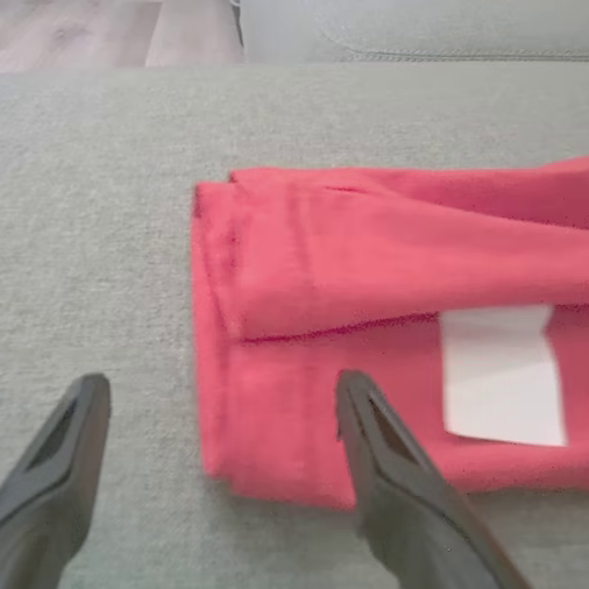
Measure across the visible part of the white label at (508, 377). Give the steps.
True span ≈ 3.1 cm
Edge pixels: (443, 380), (559, 375)
Apparent span = √((559 - 443)² + (380 - 375)²) = 116 px
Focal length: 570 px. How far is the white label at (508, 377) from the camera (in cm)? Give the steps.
Distance = focal length · true span / apparent span = 570 · 3.1 / 116 = 15.2 cm
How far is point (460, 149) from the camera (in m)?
0.24
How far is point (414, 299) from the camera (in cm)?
14.7
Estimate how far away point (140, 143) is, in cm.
25.0
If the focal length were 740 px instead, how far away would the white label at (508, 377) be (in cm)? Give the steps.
Distance = focal length · true span / apparent span = 740 · 3.1 / 116 = 19.8 cm
